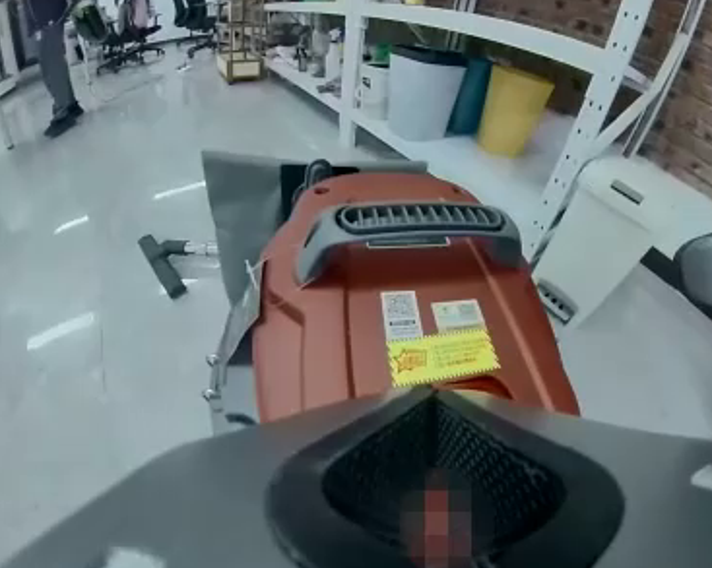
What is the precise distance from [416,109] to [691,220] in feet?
3.235

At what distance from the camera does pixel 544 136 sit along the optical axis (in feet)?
3.086

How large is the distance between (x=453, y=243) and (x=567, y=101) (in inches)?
46.50

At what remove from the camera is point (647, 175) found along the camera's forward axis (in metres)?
0.396

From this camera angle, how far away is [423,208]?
6.30 inches

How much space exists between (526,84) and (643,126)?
0.448 meters

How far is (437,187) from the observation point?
0.230 metres

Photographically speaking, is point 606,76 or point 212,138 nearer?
point 606,76

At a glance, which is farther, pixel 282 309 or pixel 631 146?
pixel 631 146

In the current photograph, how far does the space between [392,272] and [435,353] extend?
56 mm

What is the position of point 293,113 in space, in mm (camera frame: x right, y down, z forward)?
(-388, -949, 1518)

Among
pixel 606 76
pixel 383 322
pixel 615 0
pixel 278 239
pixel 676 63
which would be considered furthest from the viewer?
pixel 615 0

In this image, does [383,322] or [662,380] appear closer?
[383,322]

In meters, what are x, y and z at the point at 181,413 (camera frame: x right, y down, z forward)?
(-0.335, 0.247, 0.525)

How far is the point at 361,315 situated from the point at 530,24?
1.432m

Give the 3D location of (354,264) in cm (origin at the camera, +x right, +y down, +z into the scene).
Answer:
(-0.1, -1.2, 17.9)

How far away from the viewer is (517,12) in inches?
31.50

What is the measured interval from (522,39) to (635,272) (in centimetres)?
90.3

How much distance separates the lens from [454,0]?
94.2 centimetres

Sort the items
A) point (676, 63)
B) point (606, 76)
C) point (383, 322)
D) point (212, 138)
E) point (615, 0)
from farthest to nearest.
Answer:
point (212, 138)
point (615, 0)
point (676, 63)
point (606, 76)
point (383, 322)

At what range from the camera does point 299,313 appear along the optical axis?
166 mm

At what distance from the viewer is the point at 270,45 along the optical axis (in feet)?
6.277

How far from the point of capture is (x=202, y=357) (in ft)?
1.966
